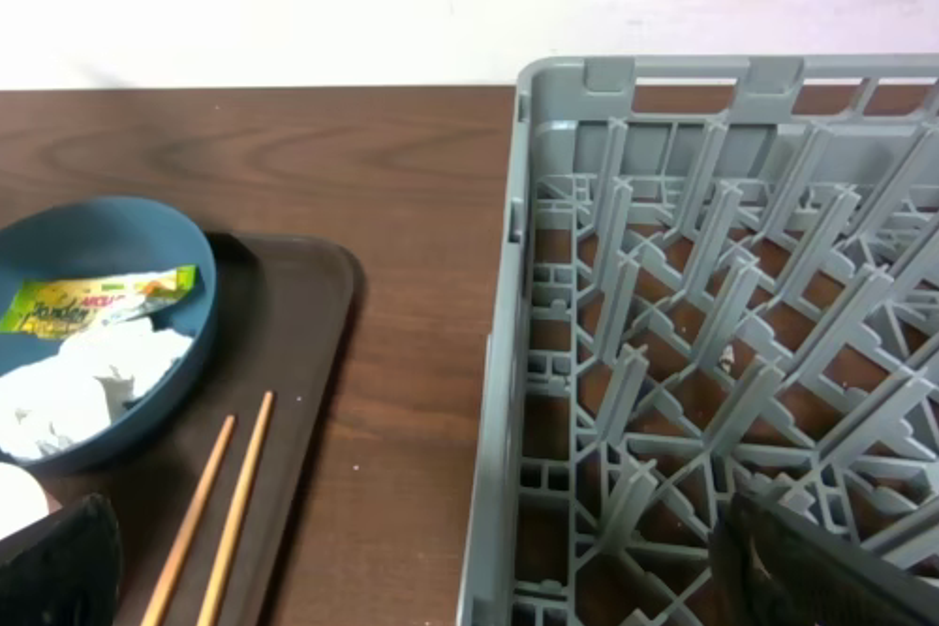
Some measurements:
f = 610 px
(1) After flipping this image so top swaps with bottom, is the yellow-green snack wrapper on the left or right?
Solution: left
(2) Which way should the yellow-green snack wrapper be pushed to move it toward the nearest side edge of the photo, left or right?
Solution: left
